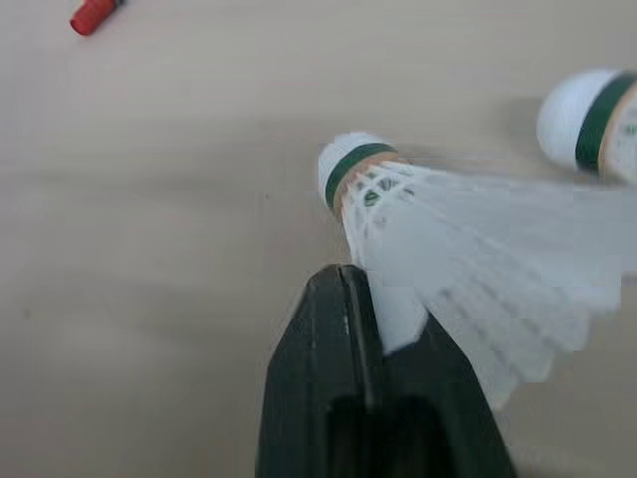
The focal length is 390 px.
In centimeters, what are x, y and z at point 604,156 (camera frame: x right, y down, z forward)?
(7.9, -2.3, 10.8)

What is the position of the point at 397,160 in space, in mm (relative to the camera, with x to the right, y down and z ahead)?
(23, -24, 117)

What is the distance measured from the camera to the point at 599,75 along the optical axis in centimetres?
11.3

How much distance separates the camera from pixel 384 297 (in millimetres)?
73

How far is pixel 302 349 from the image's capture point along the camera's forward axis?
64 mm

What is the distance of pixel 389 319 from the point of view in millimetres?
68

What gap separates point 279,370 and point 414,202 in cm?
6.1

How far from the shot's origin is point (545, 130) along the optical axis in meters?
0.119

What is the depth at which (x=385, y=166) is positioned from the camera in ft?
0.372

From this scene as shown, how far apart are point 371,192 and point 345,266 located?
0.031 m

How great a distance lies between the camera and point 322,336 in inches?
2.53

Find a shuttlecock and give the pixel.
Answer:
(398, 214)

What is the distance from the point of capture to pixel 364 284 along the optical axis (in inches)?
3.04

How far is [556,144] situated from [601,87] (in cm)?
1.8
